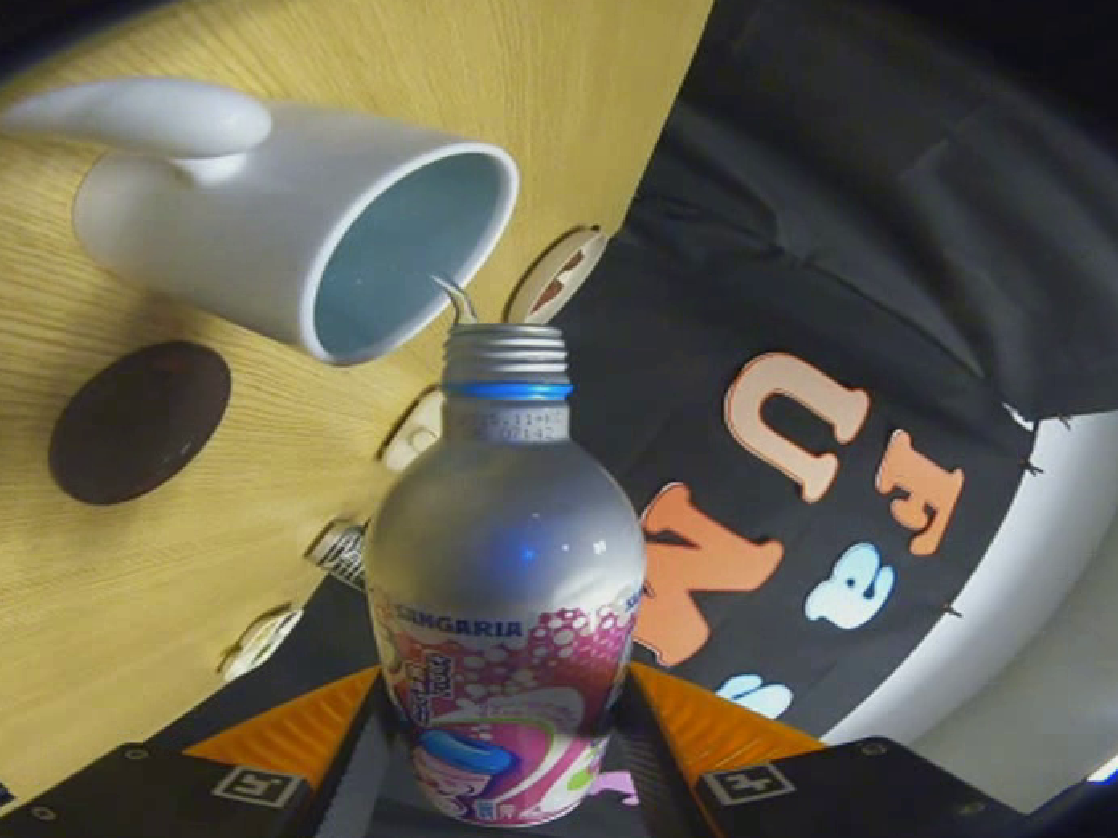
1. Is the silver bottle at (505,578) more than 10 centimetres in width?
No
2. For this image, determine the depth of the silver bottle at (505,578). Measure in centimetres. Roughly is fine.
10 centimetres
